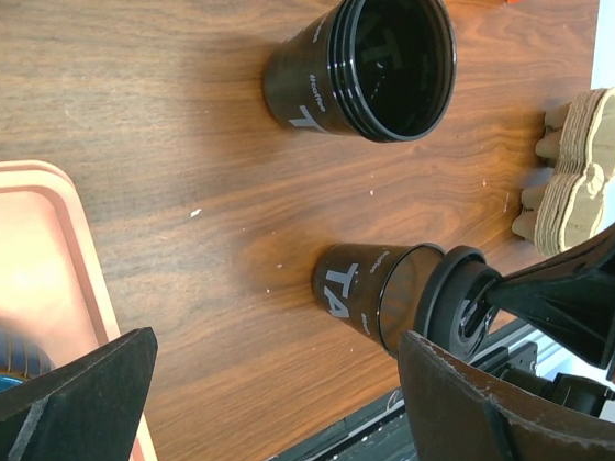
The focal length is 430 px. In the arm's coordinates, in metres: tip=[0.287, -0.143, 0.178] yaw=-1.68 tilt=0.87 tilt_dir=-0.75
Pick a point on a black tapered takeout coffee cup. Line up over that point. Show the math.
Black tapered takeout coffee cup: at (368, 71)
Going straight down, the gripper lands at: (136, 265)
Offset right in the picture ≈ 0.155 m
Offset up in the picture ≈ 0.133 m
Picture right, in the arm's axes = (cos(yaw), sin(yaw)) = (cos(-1.68), sin(-1.68)) = (-0.109, -0.994)
Picture up, in the arm's axes = (-sin(yaw), cos(yaw)) = (0.994, -0.109)
Move = offset right · picture right + offset up · picture up = 0.155 · (-0.109, -0.994) + 0.133 · (0.994, -0.109) = (0.115, -0.169) m
Goal = tip + move = (0.287, -0.143) + (0.115, -0.169) = (0.402, -0.312) m
Length of the move = √(0.115² + (-0.169)²) = 0.204 m
Lined up before moving (within 0.02 m)? 0.204 ≥ 0.02, so no
